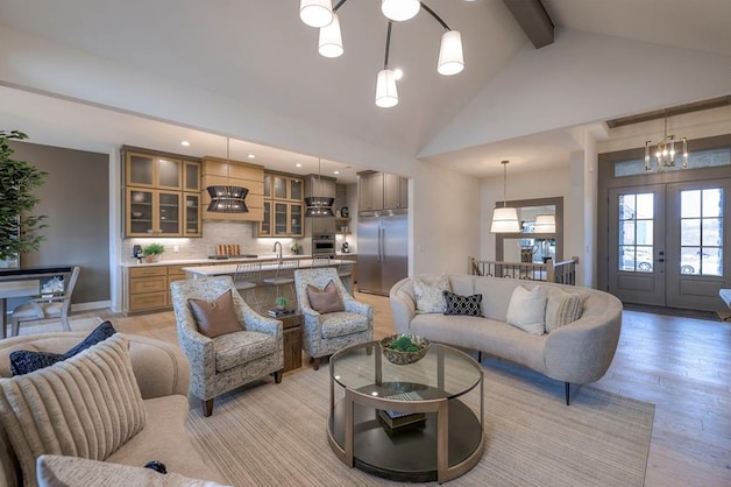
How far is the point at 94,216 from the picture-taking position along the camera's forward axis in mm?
5813

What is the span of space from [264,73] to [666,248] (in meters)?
7.06

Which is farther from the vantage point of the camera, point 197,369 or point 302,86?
point 302,86

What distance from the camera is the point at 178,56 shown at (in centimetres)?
288

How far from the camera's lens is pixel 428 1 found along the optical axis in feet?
10.7

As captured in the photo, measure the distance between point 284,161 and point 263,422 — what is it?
5.30 m

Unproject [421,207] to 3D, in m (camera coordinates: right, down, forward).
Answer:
(1.05, -0.66, 6.01)

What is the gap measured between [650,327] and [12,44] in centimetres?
749

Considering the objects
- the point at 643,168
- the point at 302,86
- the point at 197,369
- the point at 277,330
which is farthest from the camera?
the point at 643,168

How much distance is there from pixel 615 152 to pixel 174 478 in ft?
25.5

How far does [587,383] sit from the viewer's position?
2.79 metres

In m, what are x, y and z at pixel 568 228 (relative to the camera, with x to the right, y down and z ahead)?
(4.12, -0.30, 6.56)

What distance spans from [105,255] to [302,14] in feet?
20.8

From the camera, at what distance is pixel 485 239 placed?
773 cm

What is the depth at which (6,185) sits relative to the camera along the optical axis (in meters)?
2.34

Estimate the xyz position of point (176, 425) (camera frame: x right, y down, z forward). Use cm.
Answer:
(-91, 87, 156)

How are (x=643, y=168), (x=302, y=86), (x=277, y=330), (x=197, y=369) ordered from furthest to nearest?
1. (x=643, y=168)
2. (x=302, y=86)
3. (x=277, y=330)
4. (x=197, y=369)

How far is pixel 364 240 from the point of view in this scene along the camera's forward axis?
7.61m

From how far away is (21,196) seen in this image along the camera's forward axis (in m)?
2.42

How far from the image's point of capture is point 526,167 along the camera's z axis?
6.63 metres

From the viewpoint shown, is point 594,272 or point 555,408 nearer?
point 555,408

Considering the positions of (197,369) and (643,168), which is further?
(643,168)

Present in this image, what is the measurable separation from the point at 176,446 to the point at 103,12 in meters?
3.03
